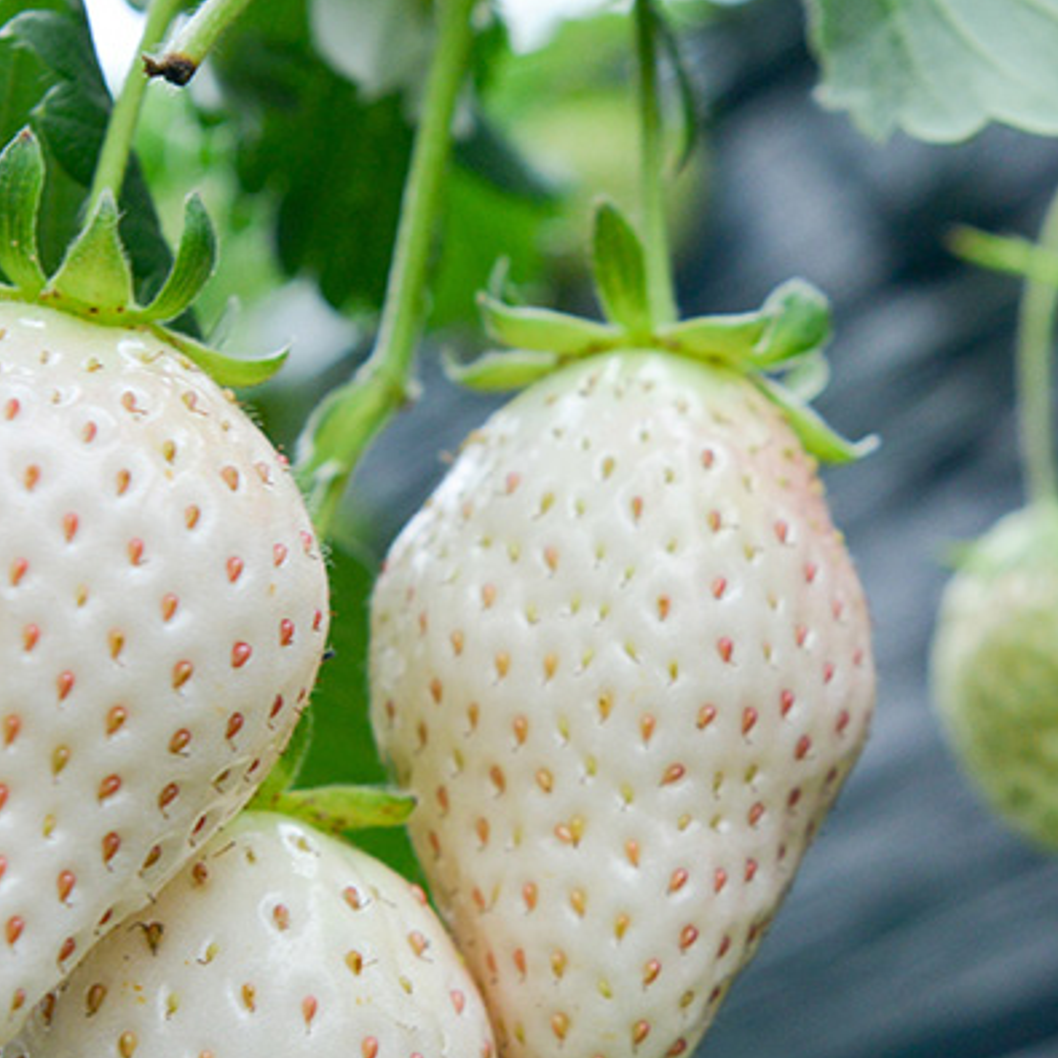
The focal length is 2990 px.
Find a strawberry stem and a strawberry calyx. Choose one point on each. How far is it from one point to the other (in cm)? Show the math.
Strawberry stem: pixel (427, 162), depth ≈ 18.0 cm
Strawberry calyx: pixel (697, 336), depth ≈ 18.4 cm
Offset across the image ≈ 1.9 cm
Depth offset = 18.4 - 18.0 = 0.4 cm
Distance = √(offset across the image² + depth offset²) = √(1.9² + 0.4²) = 1.9 cm
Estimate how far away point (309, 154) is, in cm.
22.8
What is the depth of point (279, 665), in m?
0.160
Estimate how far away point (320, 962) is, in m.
0.162
